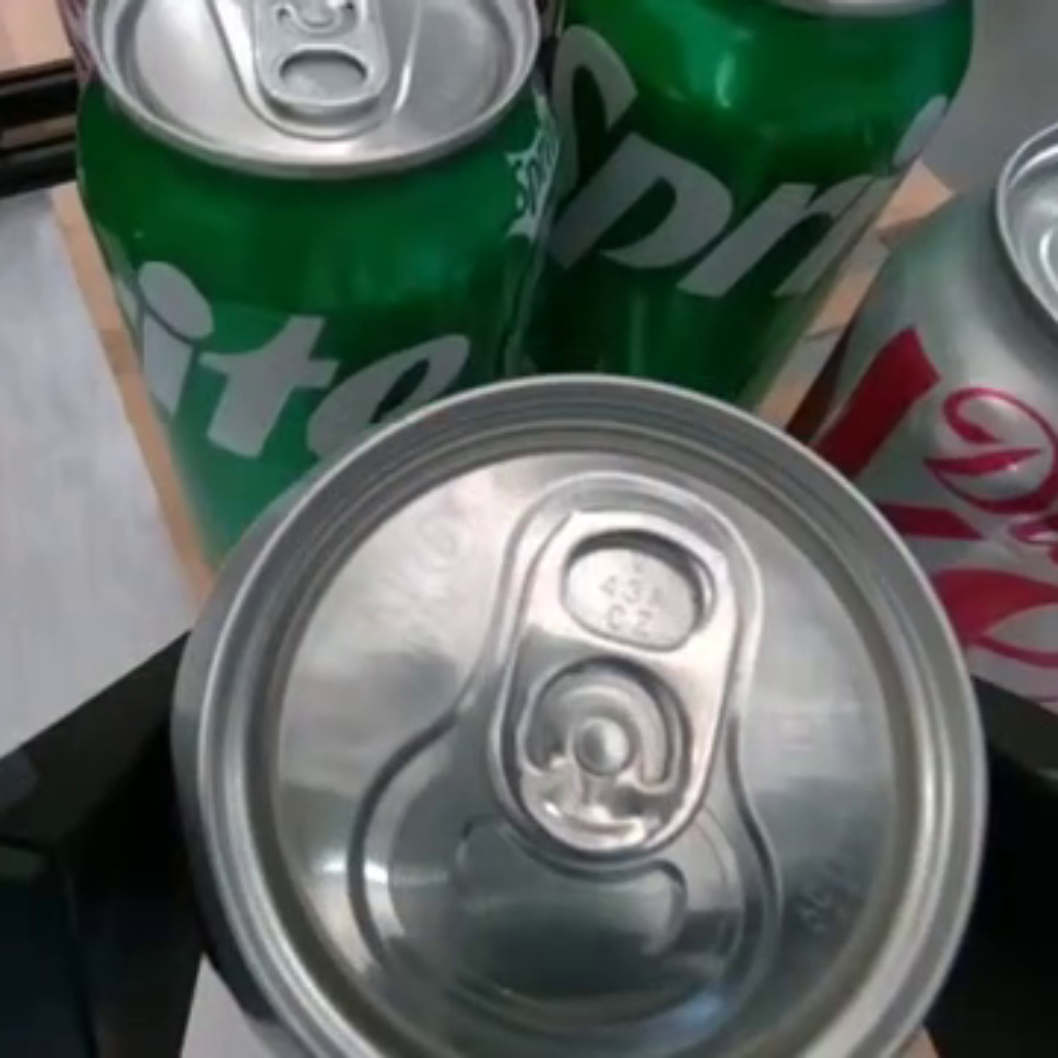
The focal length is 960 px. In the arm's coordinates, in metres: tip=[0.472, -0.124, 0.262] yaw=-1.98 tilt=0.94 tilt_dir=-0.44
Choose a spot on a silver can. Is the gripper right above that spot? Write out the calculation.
Silver can: pixel (586, 706)
Going straight down, the gripper lands at: (540, 691)
Gap right in the image: about -0.001 m
Gap up in the image: about -0.015 m
Image right, in the arm's axes = (cos(yaw), sin(yaw)) = (cos(-1.98), sin(-1.98)) = (-0.398, -0.917)
Image up, in the arm's axes = (-sin(yaw), cos(yaw)) = (0.917, -0.398)
Move = gap right * image right + gap up * image up = -0.001 * (-0.398, -0.917) + (-0.015) * (0.917, -0.398) = (-0.013, 0.007) m
Target = tip + move = (0.472, -0.124) + (-0.013, 0.007) = (0.459, -0.117) m
Length of the move = sqrt((-0.013)^2 + 0.007^2) = 0.015 m
Lined up (within 0.02 m)? 0.015 < 0.02, so yes
